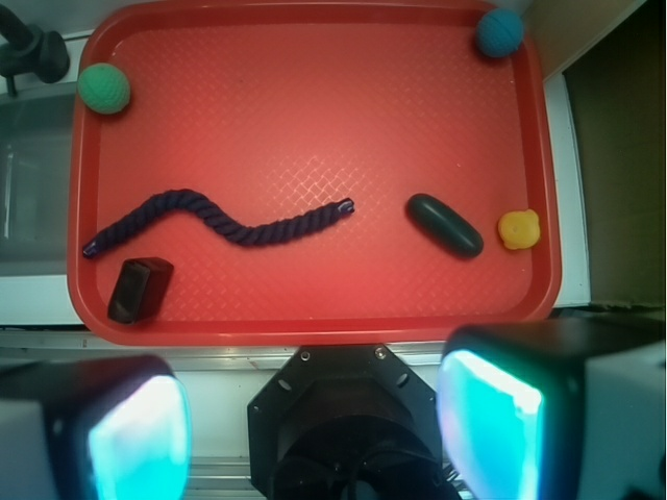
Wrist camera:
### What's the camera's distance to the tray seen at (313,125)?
around 0.300 meters

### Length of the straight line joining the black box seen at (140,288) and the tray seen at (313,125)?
around 0.194 meters

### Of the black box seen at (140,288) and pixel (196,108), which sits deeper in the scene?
pixel (196,108)

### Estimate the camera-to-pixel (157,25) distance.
around 0.300 meters

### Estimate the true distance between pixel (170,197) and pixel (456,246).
around 0.237 meters

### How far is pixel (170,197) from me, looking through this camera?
around 0.272 meters

